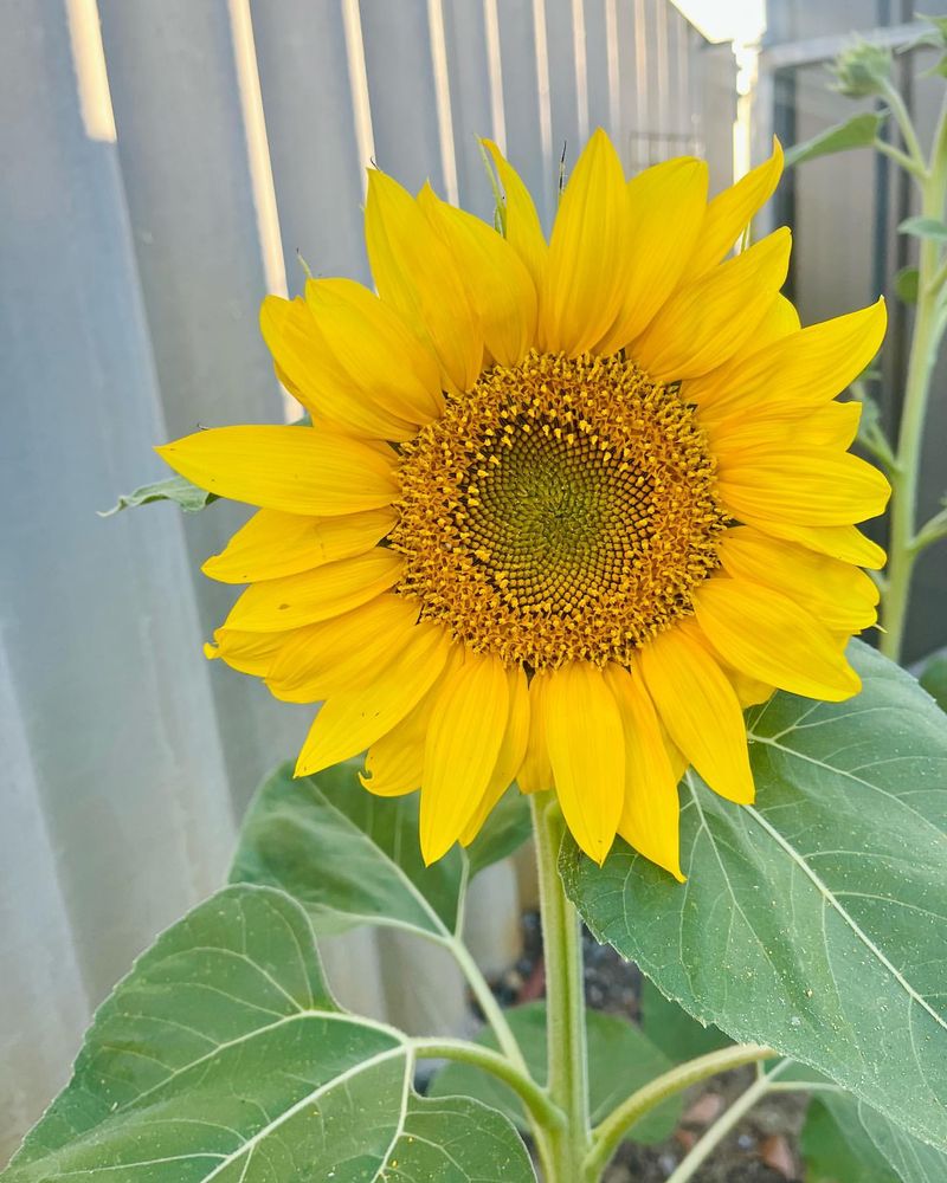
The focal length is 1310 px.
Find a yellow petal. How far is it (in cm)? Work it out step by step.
Location: (285, 467)
Edges: (155, 448), (397, 486)
Span in pixels = √((397 − 155)² + (486 − 448)²) = 245 px
True span ≈ 5.9 cm
Distance from the camera = focal length × true span ÷ span in pixels = 1310 × 5.9 ÷ 245 = 31.5 cm
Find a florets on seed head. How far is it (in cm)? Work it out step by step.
Location: (559, 511)
Edges: (395, 589), (708, 450)
Span in pixels = √((708 − 395)² + (589 − 450)²) = 342 px
True span ≈ 8.9 cm
Distance from the camera = focal length × true span ÷ span in pixels = 1310 × 8.9 ÷ 342 = 34.1 cm
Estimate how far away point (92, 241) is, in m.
0.49
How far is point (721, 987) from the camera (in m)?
0.31
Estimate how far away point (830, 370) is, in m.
0.31
